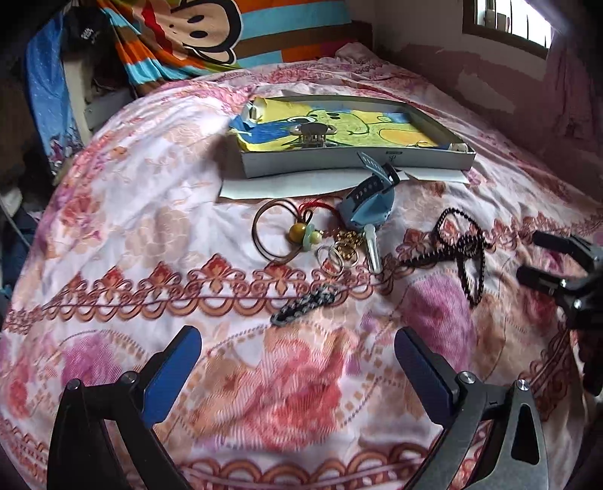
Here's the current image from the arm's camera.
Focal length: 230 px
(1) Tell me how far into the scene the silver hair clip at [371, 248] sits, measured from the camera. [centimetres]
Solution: Roughly 22.6 centimetres from the viewpoint.
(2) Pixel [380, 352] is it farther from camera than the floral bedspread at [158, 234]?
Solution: No.
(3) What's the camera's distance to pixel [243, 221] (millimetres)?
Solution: 202 millimetres from the camera.
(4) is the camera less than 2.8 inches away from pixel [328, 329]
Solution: No.
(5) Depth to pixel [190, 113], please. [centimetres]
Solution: Pixel [190, 113] sits about 32.6 centimetres away.
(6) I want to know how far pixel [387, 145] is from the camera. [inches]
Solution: Looks like 12.1 inches.
